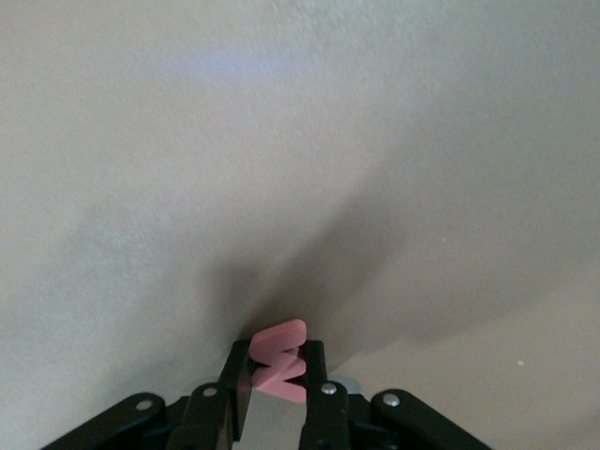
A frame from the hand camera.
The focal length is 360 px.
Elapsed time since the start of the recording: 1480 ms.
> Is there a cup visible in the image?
No, there is no cup visible in the image.
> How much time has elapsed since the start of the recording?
The elapsed time since the start of the recording is 1480 ms.
> Checking: how far is the pink w-shaped letter @ (282,336) from my camera right now?
Approximately 0.146 m
> Depth to the spot at pixel (376,288), please.
Approximately 0.153 m
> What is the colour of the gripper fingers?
The gripper fingers are black.
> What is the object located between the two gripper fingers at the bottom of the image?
It is a small letter-shaped piece resembling a W or an M turned on its side.
